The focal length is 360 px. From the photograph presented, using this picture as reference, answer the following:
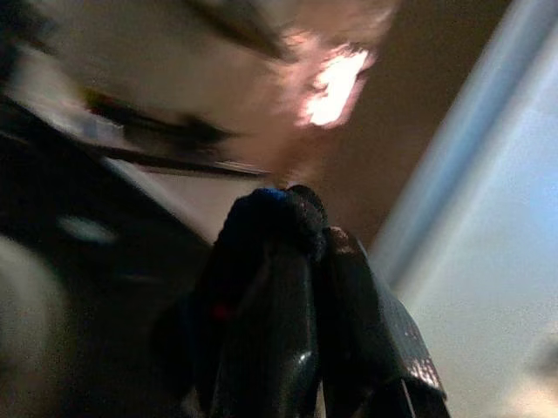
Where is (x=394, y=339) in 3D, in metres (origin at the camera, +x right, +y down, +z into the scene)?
(0.019, 0.022, 0.060)

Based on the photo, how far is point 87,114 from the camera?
0.82 m

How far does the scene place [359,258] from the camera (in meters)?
0.08

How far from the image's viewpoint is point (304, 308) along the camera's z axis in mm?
62

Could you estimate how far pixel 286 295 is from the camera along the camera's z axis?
64 millimetres

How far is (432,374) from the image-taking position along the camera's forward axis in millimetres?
61

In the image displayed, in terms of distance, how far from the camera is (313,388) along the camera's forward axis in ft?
0.19

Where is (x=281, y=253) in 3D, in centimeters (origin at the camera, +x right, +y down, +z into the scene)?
(0.0, 0.9, 7.3)

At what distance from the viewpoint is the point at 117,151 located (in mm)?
831

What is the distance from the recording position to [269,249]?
0.07 metres

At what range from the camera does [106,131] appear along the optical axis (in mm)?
829

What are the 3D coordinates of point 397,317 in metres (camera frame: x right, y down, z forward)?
(0.021, 0.020, 0.065)
